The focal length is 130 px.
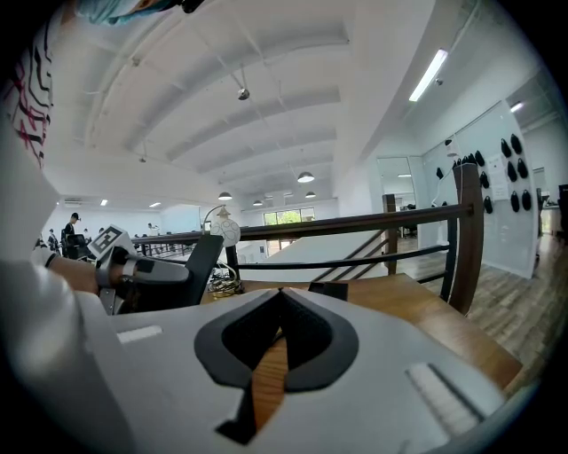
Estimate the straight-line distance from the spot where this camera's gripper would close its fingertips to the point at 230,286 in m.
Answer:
0.576

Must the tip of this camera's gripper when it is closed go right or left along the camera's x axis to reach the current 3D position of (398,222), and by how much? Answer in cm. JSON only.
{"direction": "right", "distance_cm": 62.0}

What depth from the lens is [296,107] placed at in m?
2.744

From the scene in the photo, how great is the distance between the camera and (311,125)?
3.372 metres

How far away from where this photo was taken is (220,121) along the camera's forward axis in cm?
296.4

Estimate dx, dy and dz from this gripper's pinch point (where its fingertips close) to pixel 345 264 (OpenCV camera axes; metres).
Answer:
(0.355, 0.166, 0.563)

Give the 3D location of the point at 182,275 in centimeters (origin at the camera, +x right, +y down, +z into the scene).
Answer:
(-13.5, 7.0, 15.3)

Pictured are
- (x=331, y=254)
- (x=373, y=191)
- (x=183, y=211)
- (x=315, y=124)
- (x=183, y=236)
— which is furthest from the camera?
(x=183, y=211)

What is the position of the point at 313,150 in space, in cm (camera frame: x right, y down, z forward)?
(120.0, -273.4, 453.0)

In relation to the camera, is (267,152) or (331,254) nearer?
(331,254)

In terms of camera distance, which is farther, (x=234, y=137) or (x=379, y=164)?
(x=234, y=137)

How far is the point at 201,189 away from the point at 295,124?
4.843 m

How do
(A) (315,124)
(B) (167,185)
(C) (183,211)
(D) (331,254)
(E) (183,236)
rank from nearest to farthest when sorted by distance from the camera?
(E) (183,236) < (D) (331,254) < (A) (315,124) < (B) (167,185) < (C) (183,211)

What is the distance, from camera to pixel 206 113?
2.595m

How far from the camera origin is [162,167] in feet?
13.246

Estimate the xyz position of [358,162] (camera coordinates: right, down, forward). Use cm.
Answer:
(181.7, -144.0, 272.7)

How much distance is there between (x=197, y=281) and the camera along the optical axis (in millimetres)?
164

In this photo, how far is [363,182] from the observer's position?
3078 mm

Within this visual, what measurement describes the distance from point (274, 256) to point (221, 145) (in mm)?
4001

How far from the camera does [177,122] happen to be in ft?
8.427

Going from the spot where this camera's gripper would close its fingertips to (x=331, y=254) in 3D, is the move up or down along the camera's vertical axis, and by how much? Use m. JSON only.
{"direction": "down", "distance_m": 0.430}

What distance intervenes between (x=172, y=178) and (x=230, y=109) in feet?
12.724

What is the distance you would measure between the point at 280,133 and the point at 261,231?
4.045 meters

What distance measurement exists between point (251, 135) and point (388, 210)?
4.046 metres

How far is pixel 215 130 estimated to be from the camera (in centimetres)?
323.7

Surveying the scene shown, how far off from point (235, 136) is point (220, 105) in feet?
3.782

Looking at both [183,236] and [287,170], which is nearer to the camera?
[183,236]
